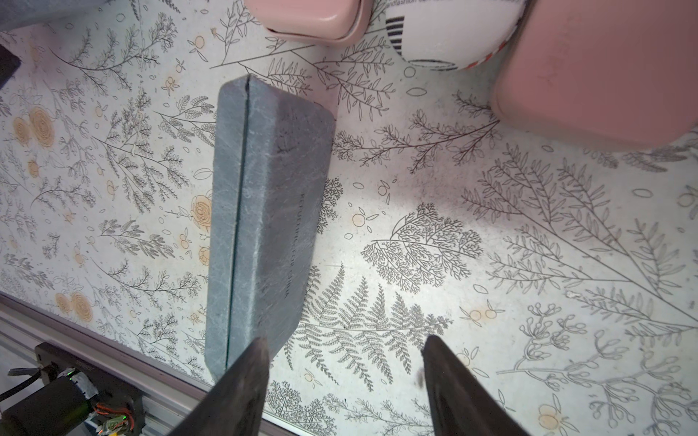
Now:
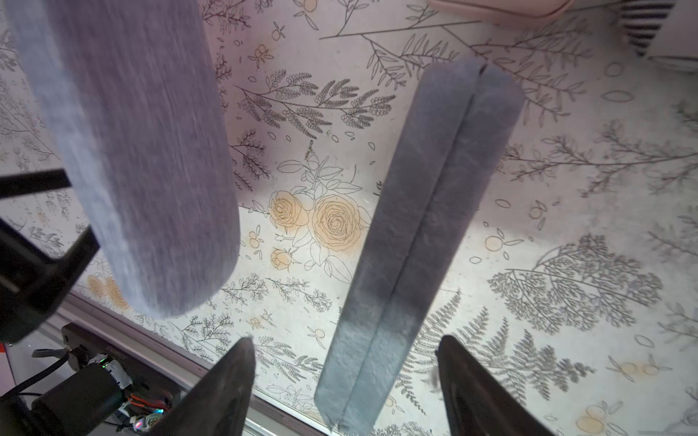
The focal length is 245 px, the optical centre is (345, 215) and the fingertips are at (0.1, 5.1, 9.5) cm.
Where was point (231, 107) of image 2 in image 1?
[153, 129]
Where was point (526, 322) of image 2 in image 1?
[395, 285]
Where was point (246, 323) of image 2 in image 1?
[188, 320]
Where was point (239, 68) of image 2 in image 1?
[155, 97]
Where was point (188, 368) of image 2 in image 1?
[145, 372]
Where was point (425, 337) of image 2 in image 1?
[325, 311]
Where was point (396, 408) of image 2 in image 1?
[315, 383]
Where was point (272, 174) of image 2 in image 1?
[191, 182]
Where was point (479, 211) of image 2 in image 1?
[343, 194]
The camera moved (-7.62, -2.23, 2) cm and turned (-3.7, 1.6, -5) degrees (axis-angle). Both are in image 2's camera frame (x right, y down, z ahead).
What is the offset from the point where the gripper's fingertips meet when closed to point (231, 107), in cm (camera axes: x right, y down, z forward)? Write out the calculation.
Match in image 1: (153, 129)
Lens distortion: small
Corrected for the turn = (153, 129) rotated by (3.7, -1.6, 5) degrees = (146, 91)
Disparity in x = 146 − 231 = -85 px
Pixels from centre = 146 − 345 = -199 px
Depth = (focal length × move right − pixels from centre × move ahead) / disparity = (245 × (-7.62) − (-199) × 2) / (-85) = (-1866.9 − (-398)) / (-85) = -1468.9 / (-85) = 17.3 cm
Right of the camera ≈ -8.1 cm
Down from the camera ≈ -7.1 cm
Offset = (right, down, depth) − fingertips = (-8.1, -7.1, 17.3) − (0.1, 5.1, 9.5) = (-8.2, -12.2, 7.8) cm
Between the fingers? no
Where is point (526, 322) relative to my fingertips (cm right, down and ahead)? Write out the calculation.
Match in image 1: (395, 285)
Lens distortion: small
Corrected for the turn = (395, 285) rotated by (3.7, -1.6, 5) degrees = (382, 272)
Disparity in x = 382 − 526 = -144 px
Pixels from centre = 382 − 345 = 37 px
Depth = (focal length × move right − pixels from centre × move ahead) / disparity = (245 × (-7.62) − 37 × 2) / (-144) = (-1866.9 − 74) / (-144) = -1940.9 / (-144) = 13.5 cm
Right of the camera ≈ 10.1 cm
Down from the camera ≈ 5.5 cm
Offset = (right, down, depth) − fingertips = (10.1, 5.5, 13.5) − (0.1, 5.1, 9.5) = (10.0, 0.4, 4.0) cm
Between the fingers? no
